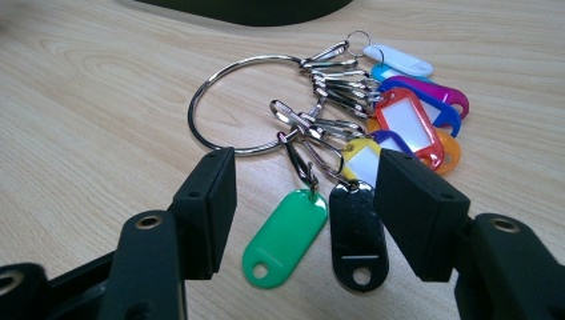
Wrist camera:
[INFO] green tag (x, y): (x=287, y=236)
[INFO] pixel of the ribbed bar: Not visible.
